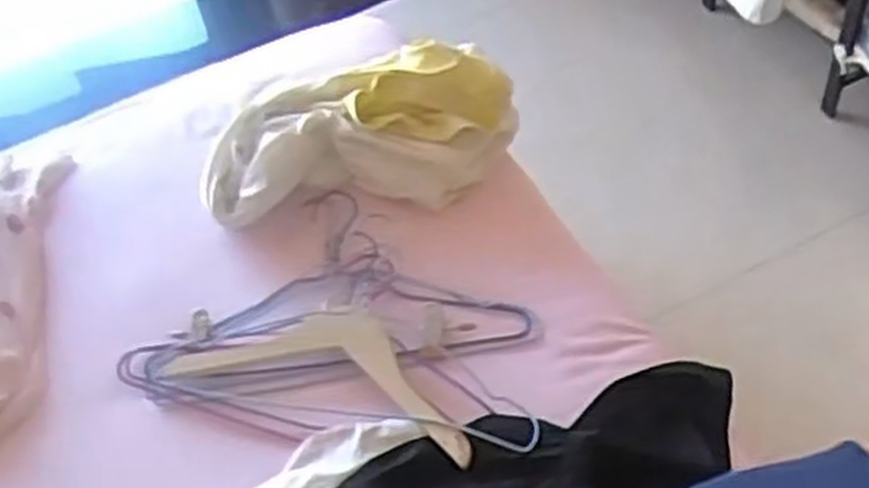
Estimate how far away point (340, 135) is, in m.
0.963
